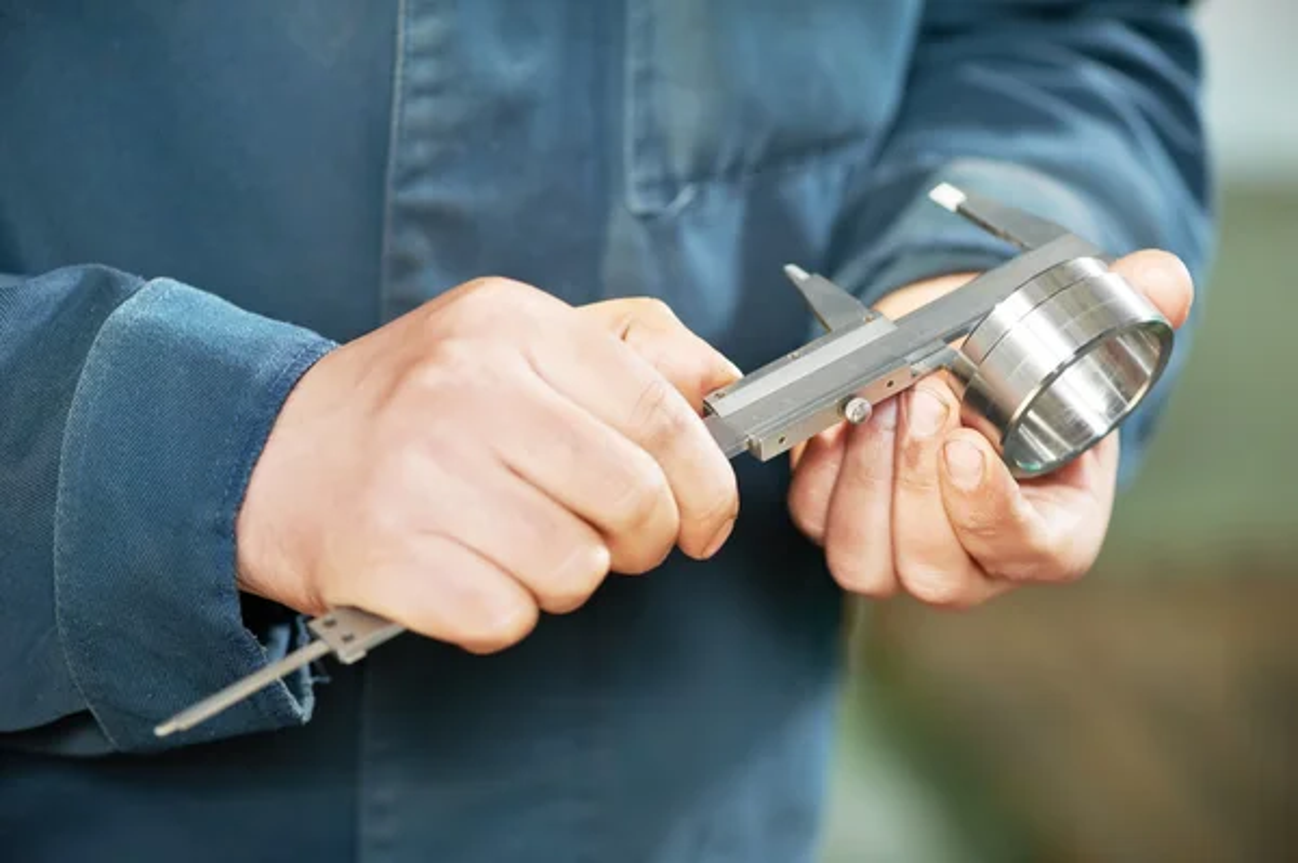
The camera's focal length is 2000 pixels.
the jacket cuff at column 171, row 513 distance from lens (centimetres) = 48.8
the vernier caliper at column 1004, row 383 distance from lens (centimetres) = 51.6
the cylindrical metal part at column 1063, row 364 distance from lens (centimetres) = 51.2
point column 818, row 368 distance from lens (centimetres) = 50.5
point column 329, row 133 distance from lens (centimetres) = 58.4
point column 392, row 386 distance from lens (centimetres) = 48.1
